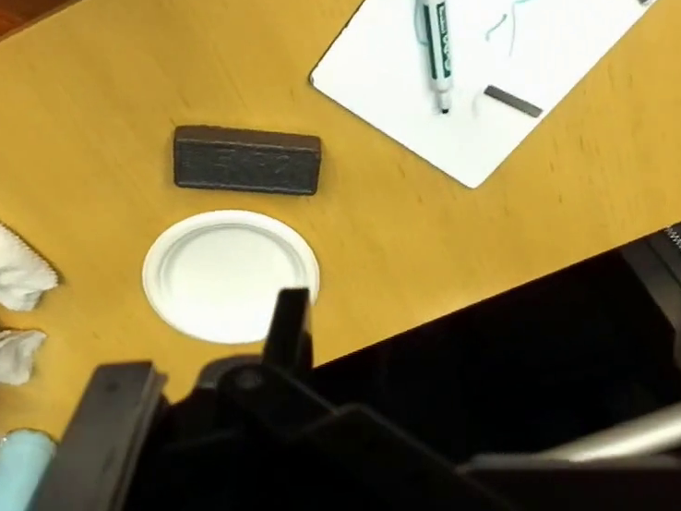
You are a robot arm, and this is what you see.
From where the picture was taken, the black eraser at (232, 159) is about 0.58 m away.
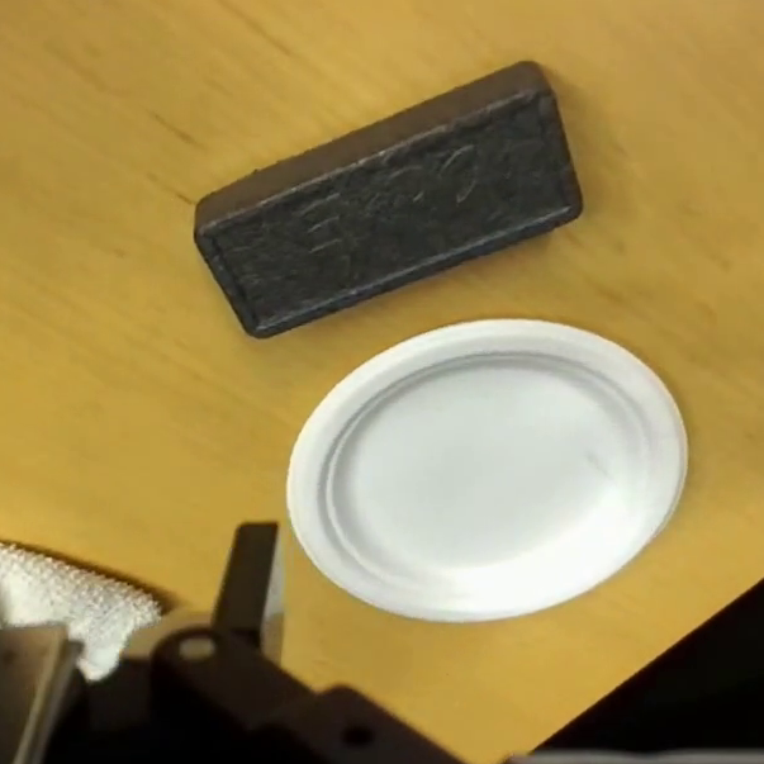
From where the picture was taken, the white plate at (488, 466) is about 0.41 m away.
